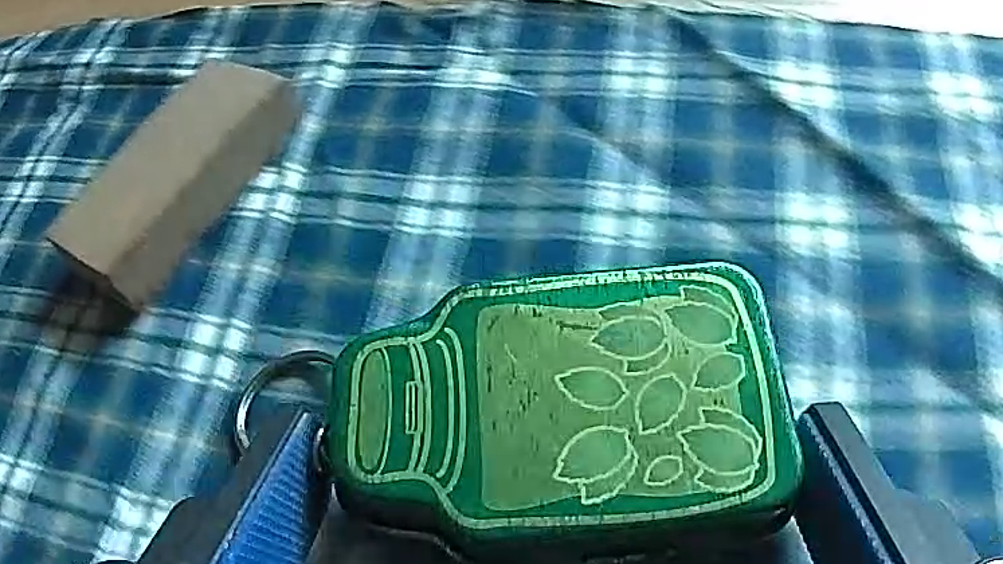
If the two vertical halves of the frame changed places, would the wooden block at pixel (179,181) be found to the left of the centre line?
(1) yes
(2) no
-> 2
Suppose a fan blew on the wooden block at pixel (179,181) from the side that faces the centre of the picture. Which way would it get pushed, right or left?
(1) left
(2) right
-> 1
